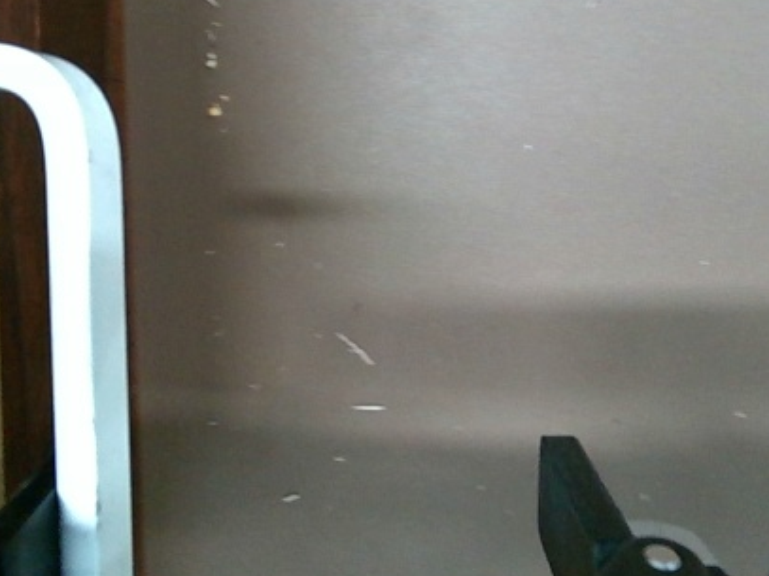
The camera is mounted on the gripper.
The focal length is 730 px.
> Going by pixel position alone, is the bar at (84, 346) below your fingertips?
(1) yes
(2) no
(2)
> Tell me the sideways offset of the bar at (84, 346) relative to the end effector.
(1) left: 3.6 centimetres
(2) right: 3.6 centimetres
(1)
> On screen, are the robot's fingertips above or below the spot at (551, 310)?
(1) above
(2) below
(2)
